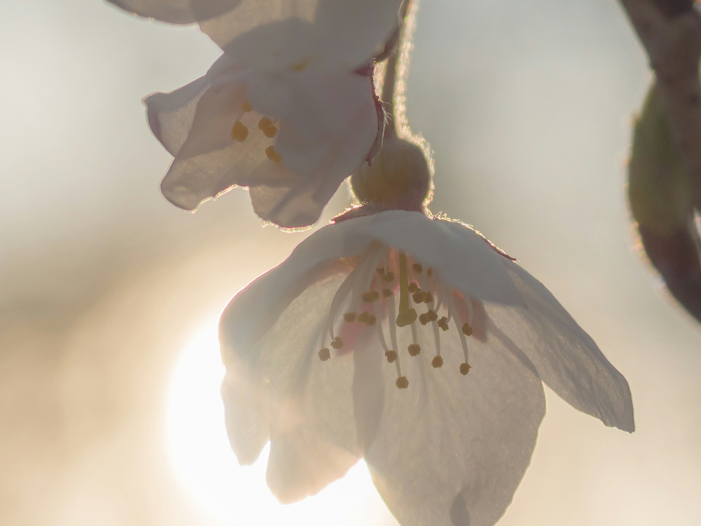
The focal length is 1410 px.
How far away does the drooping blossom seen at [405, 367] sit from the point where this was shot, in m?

0.08 m

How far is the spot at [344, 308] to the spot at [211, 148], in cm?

2 cm

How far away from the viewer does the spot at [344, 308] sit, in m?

0.09 m

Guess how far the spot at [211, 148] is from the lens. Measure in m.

0.07 m

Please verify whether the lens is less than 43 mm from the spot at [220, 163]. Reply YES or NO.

NO

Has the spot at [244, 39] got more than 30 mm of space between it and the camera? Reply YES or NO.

YES

